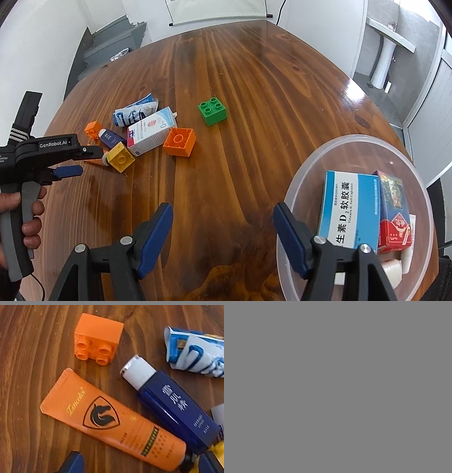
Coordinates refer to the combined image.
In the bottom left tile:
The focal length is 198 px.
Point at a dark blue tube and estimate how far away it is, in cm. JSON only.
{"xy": [172, 403], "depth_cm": 12.5}
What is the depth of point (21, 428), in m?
0.11
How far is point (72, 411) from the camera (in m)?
0.11
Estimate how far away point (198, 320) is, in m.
0.17
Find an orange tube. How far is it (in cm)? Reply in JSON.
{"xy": [111, 419], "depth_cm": 11.5}
